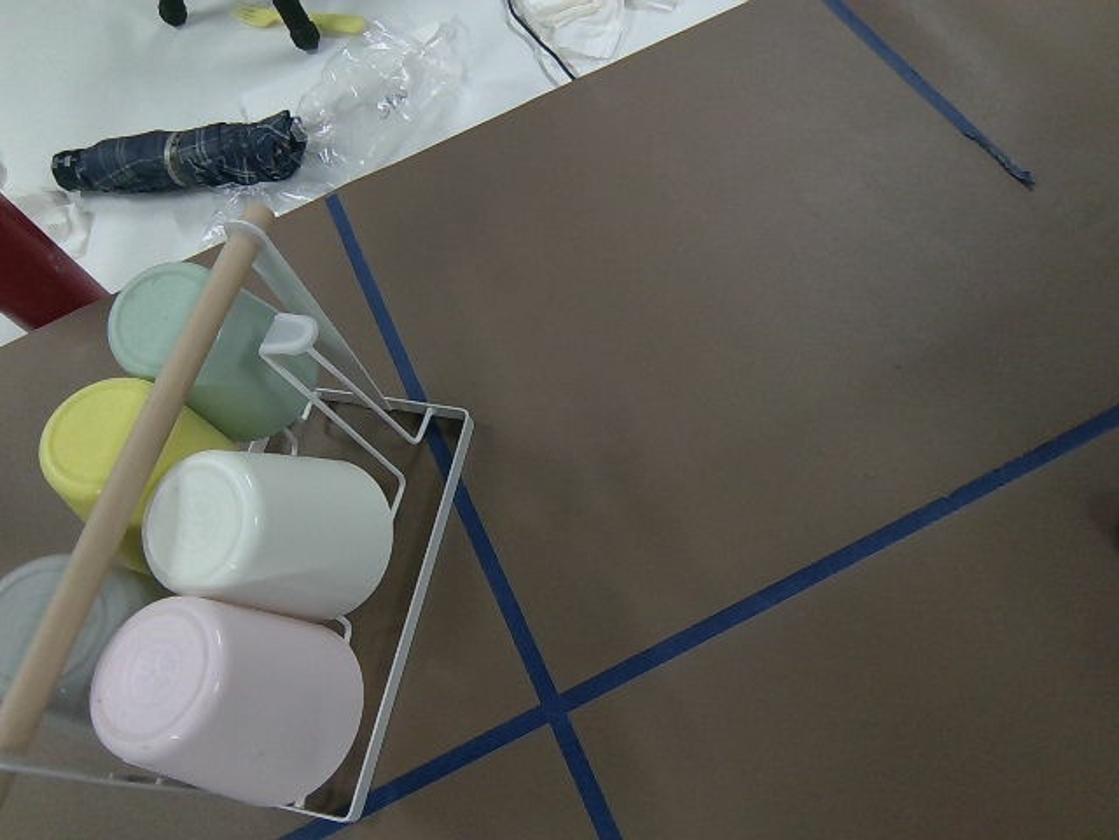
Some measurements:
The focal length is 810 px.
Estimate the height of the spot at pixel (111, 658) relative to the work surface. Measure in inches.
6.3
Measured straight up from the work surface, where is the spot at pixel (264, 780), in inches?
4.6
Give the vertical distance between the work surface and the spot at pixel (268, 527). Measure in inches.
6.1
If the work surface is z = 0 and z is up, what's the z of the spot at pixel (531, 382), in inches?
0.0
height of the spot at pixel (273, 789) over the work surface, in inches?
4.3
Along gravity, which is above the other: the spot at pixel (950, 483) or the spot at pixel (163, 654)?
spot at pixel (163, 654)
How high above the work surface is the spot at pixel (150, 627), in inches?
6.4
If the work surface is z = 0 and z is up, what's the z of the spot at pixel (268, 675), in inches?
5.6
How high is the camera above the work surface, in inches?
17.0
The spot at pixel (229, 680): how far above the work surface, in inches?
6.2
